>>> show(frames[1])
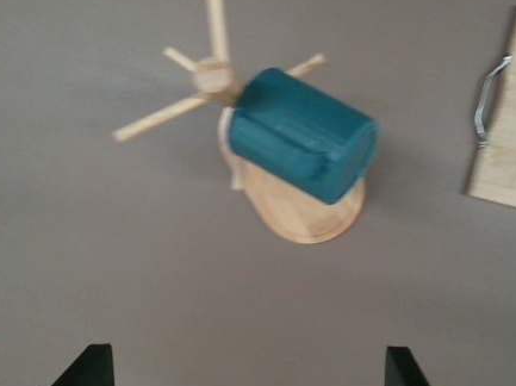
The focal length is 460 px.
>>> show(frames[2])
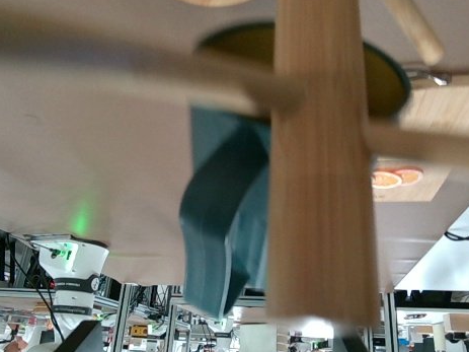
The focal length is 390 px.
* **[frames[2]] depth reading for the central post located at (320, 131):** 0.10m
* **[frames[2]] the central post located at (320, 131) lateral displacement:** 0.03m right
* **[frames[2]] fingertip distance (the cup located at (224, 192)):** 0.07m
